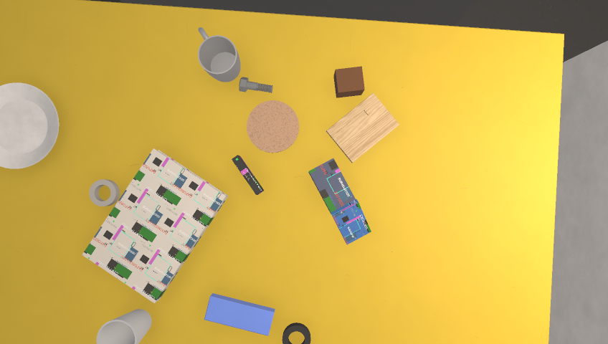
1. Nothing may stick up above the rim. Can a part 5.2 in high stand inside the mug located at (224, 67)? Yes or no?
no
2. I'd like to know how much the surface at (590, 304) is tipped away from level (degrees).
90 degrees
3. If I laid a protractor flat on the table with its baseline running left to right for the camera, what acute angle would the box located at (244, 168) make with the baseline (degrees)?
55 degrees
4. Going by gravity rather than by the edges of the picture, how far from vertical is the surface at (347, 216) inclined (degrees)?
49 degrees
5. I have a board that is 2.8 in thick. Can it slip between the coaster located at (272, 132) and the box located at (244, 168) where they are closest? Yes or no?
no
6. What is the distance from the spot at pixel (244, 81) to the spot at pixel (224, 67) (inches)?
2.2 in
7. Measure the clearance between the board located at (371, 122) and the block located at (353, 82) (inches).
0.5 in
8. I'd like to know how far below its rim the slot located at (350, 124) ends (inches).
0.2 in
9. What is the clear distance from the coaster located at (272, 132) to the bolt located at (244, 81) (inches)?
0.6 in
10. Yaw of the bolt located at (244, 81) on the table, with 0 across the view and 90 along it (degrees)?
10 degrees
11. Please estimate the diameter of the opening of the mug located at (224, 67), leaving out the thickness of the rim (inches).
2.6 in
